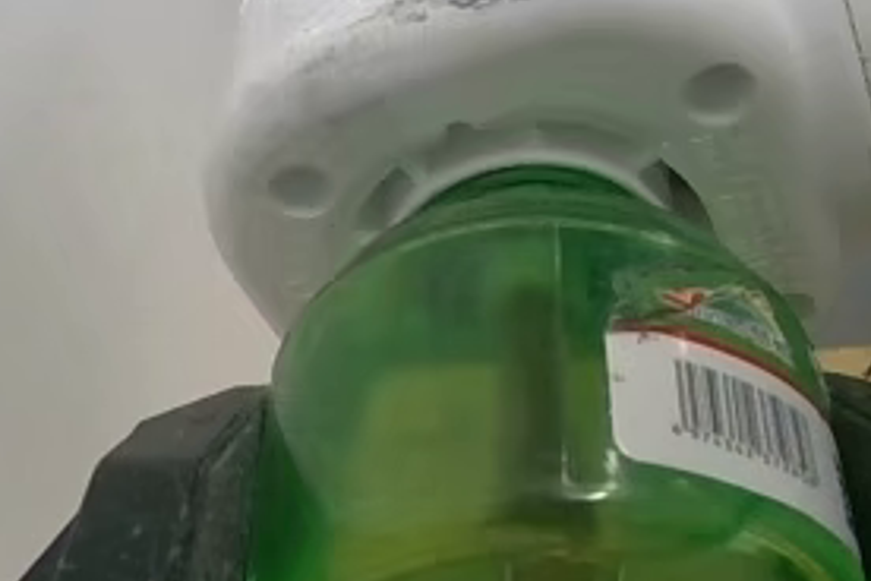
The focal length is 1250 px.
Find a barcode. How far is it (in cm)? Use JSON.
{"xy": [727, 412], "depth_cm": 7.7}
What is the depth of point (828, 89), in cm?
10.8
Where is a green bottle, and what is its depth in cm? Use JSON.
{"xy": [556, 569], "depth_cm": 7.3}
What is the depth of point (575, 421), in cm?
7.4
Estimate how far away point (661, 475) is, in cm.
7.2
